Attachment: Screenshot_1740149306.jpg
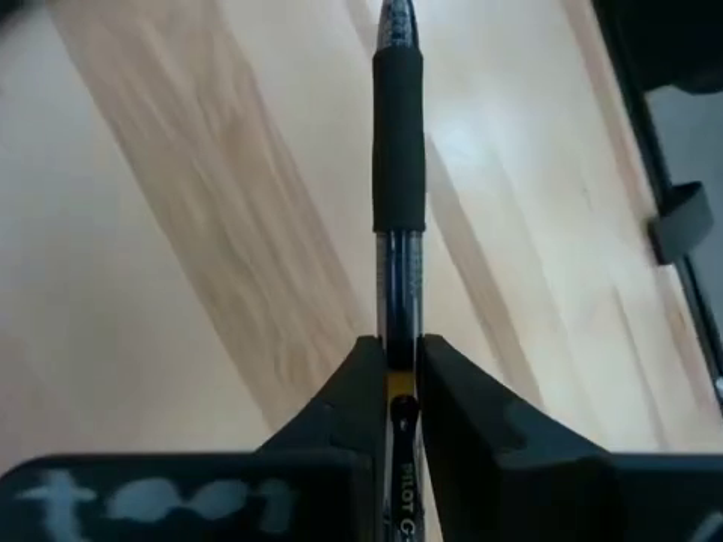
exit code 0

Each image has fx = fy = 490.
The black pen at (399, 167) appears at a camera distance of 100 millimetres.
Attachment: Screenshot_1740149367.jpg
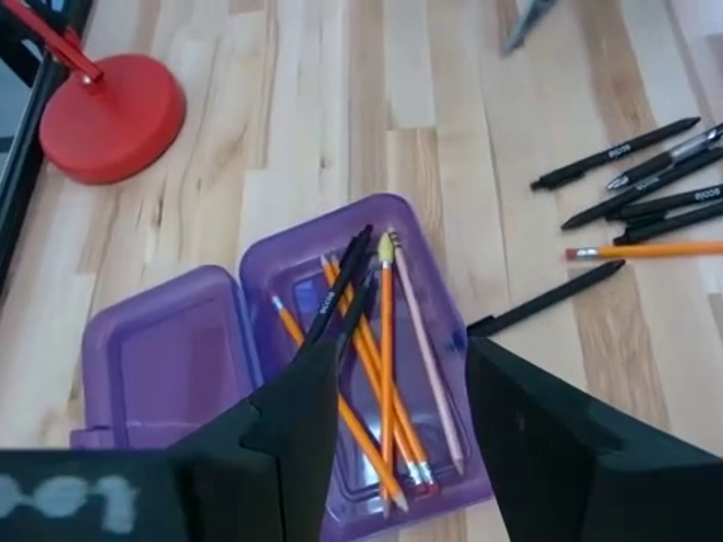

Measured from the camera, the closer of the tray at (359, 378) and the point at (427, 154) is the tray at (359, 378).
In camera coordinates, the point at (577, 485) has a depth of 62 millimetres.
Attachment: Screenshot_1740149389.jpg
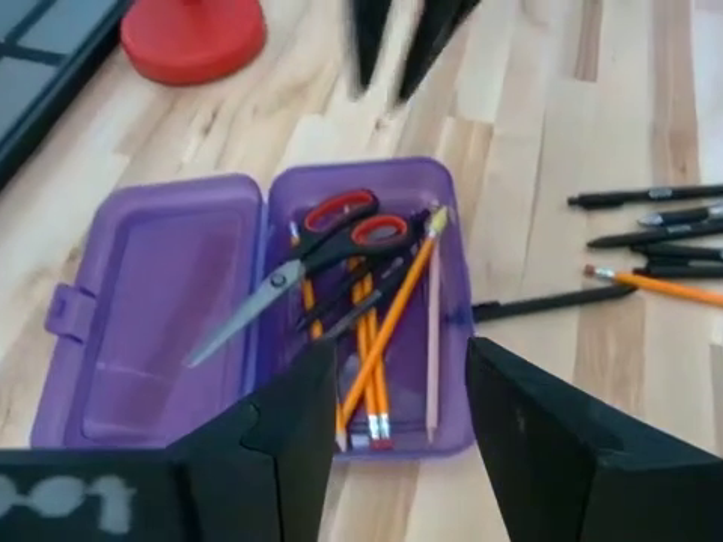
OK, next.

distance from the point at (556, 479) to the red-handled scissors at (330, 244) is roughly 301 millimetres
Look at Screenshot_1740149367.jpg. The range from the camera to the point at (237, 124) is 476 millimetres.
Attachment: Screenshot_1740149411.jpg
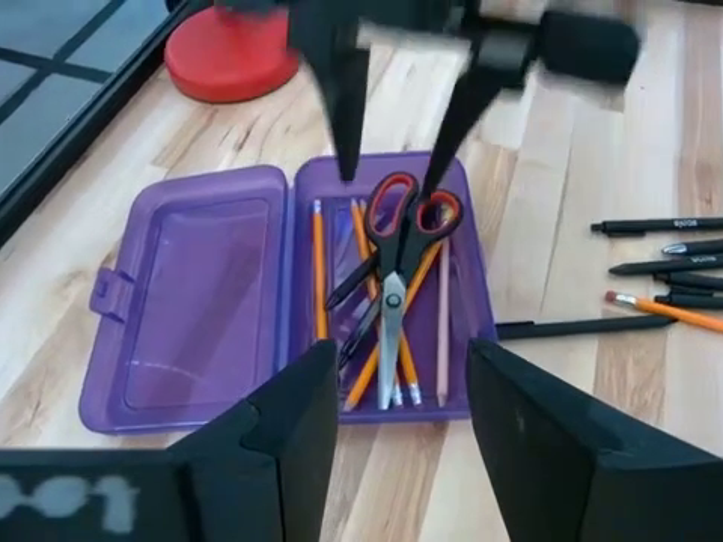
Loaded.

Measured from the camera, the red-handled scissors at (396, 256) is 368 millimetres away.
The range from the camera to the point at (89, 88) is 1877 millimetres.
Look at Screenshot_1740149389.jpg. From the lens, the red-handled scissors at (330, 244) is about 361 millimetres away.
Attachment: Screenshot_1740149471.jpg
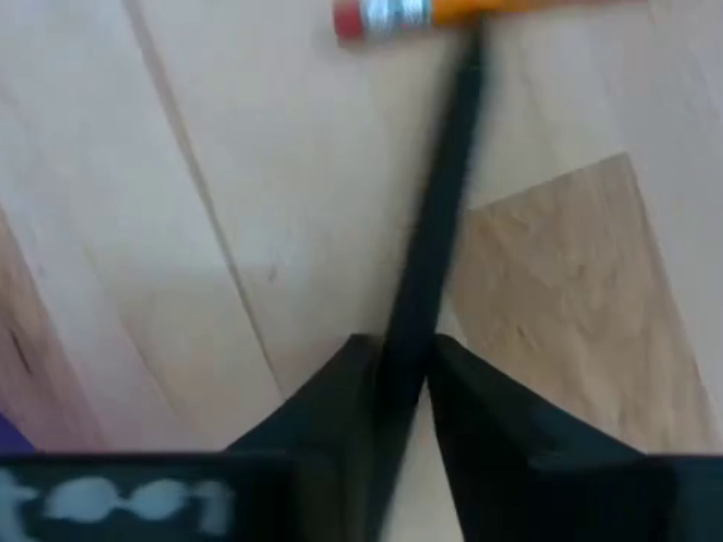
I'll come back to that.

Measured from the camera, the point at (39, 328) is 96 millimetres away.
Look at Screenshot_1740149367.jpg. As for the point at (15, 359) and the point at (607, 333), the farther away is the point at (15, 359).
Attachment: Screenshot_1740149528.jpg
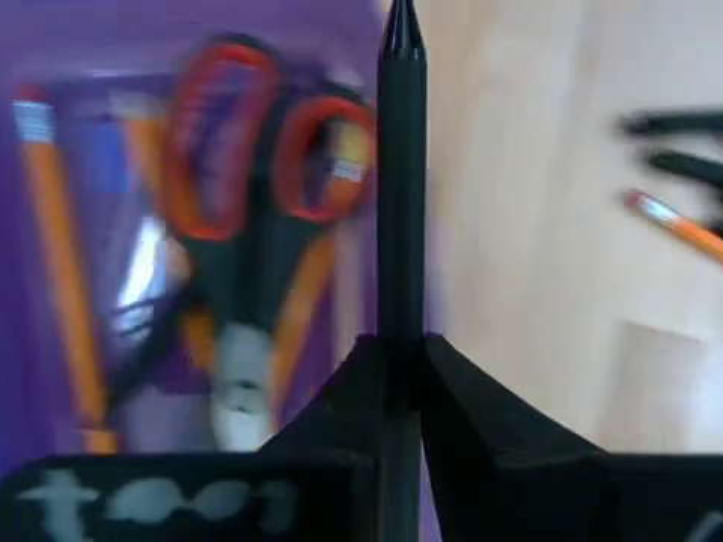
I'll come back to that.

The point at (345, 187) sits 165 millimetres from the camera.
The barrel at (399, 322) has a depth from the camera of 96 millimetres.
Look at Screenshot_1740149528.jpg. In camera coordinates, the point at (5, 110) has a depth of 161 millimetres.
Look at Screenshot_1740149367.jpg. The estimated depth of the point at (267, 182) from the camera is 442 millimetres.
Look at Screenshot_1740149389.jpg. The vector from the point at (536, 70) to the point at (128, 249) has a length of 414 millimetres.
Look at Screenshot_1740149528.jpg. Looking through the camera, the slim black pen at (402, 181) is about 90 millimetres away.
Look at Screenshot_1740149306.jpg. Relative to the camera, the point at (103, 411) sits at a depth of 127 millimetres.
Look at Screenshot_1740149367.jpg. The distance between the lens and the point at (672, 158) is 376 millimetres.
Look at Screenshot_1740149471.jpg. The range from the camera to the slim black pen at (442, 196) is 87 millimetres.
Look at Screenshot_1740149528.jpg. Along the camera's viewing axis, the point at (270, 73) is 157 millimetres out.
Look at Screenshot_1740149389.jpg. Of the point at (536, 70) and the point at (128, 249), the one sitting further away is the point at (536, 70).
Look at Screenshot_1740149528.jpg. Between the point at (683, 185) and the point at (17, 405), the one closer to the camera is the point at (17, 405).
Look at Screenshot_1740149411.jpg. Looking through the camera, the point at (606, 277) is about 378 millimetres away.
